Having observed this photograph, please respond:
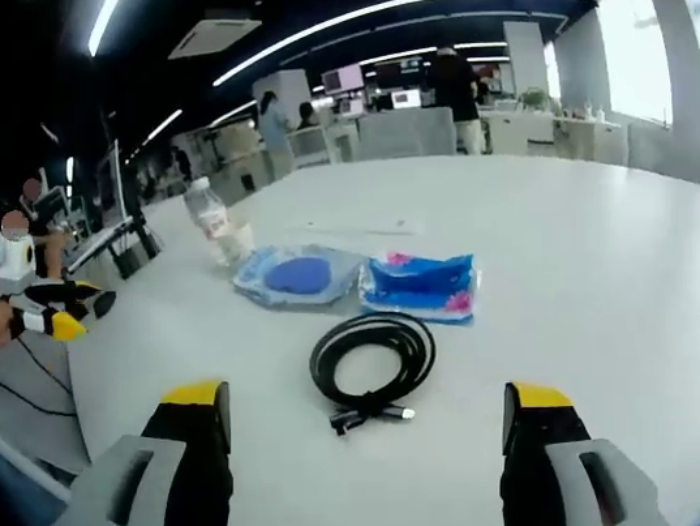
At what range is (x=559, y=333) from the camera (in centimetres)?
20.5

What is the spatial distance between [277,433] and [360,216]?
44.5 cm

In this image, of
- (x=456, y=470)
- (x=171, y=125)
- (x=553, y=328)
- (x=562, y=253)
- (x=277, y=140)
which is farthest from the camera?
(x=171, y=125)

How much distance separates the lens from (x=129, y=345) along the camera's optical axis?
0.347 m

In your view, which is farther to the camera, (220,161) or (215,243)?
(220,161)

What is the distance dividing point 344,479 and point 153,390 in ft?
0.870

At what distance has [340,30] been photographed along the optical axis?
397.2 centimetres

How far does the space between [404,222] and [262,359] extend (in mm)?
334

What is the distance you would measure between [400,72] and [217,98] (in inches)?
141.23

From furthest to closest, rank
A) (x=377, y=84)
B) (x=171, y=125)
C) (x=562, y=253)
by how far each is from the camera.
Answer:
(x=171, y=125)
(x=377, y=84)
(x=562, y=253)

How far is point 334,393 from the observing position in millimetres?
213

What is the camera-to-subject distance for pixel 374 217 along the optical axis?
538 mm

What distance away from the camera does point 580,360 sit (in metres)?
0.172

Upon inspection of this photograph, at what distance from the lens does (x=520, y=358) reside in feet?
0.661

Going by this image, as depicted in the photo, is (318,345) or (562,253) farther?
(562,253)

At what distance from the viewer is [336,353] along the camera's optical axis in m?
0.261

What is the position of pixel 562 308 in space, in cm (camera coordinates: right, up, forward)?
(22.6, -4.9, 22.8)

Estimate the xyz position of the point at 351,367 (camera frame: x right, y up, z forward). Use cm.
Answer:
(0.1, -9.8, 24.7)

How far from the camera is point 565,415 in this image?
0.204 feet

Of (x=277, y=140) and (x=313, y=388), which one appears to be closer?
(x=313, y=388)

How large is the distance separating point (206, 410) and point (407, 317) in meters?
0.223

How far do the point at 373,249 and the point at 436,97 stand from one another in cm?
249.6

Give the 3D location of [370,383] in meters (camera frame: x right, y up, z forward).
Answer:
(0.018, -0.106, 0.227)
